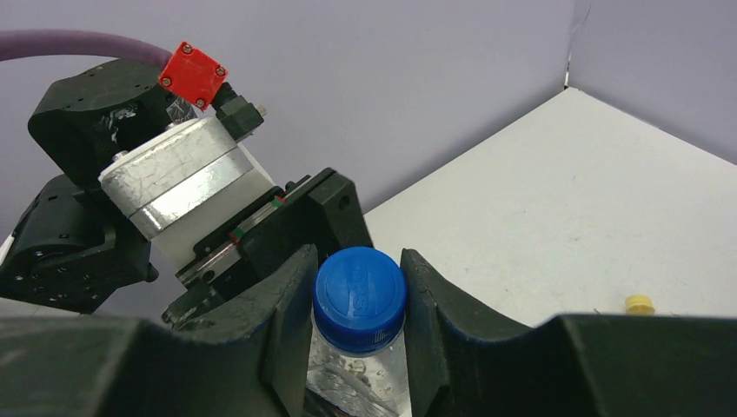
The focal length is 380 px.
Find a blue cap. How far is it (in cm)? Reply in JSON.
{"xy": [359, 297], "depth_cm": 11.5}
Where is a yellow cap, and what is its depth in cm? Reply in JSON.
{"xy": [638, 303], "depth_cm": 49.5}
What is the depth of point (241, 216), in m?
0.17
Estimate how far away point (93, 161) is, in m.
0.19
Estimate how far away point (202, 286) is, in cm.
16.2
